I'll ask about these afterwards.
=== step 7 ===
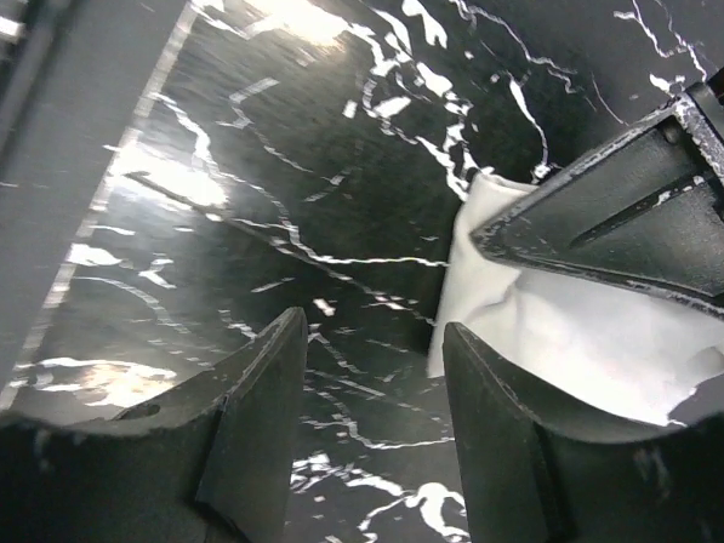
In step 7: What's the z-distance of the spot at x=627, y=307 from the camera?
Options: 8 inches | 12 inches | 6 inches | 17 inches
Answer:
8 inches
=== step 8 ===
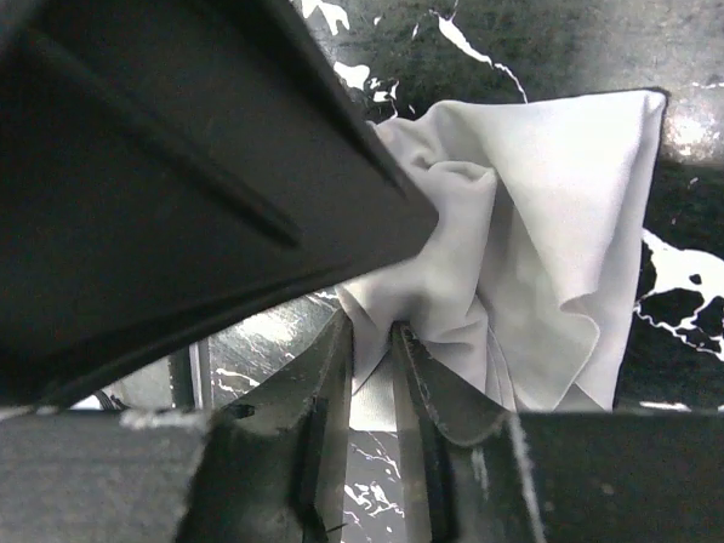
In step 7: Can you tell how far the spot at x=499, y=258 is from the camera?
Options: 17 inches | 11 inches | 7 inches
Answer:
7 inches
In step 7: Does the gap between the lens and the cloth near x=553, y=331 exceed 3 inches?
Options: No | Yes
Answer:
Yes
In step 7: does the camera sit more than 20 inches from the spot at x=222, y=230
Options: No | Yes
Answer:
No
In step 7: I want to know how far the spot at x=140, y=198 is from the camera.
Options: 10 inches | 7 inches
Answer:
7 inches
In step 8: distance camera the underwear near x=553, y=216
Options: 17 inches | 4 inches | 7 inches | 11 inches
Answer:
4 inches
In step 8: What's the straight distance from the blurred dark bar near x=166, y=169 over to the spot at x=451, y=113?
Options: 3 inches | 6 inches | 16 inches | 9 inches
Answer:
3 inches
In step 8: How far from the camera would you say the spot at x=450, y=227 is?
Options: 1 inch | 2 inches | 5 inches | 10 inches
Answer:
5 inches
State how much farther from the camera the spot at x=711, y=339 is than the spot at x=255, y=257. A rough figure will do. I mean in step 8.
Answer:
1 inch
